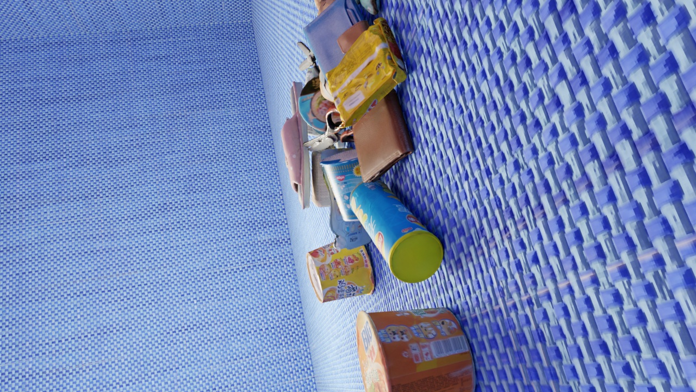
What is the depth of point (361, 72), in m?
0.668
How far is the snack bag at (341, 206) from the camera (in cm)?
93.1
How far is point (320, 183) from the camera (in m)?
1.004
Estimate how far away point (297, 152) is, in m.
1.008
